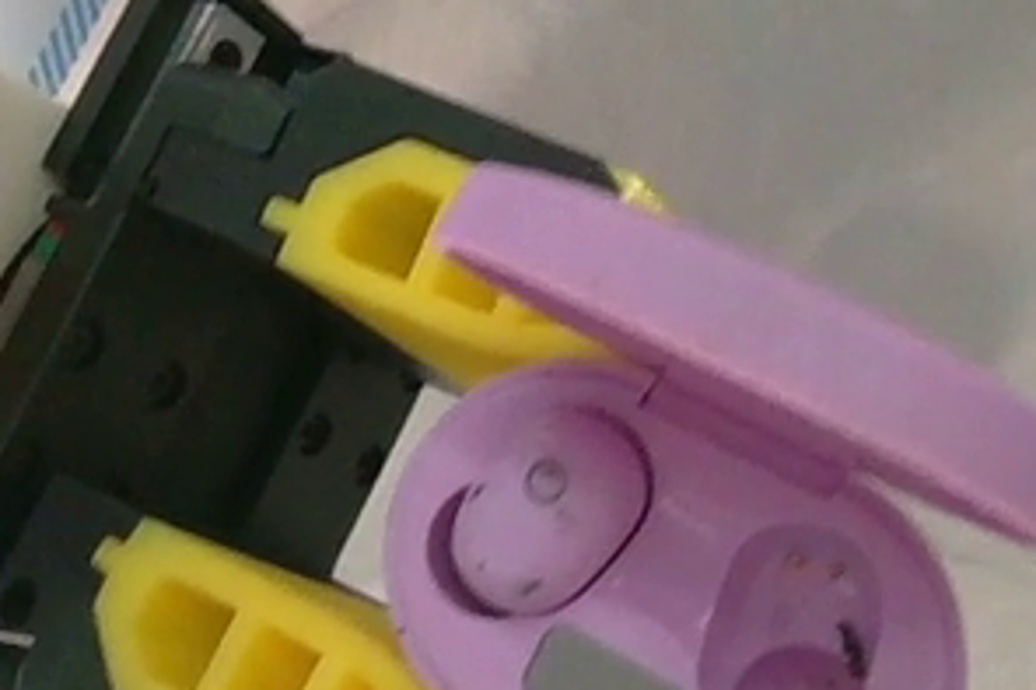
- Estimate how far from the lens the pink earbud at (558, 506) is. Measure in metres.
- 0.135 m
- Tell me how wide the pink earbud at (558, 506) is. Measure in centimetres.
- 1.5 cm
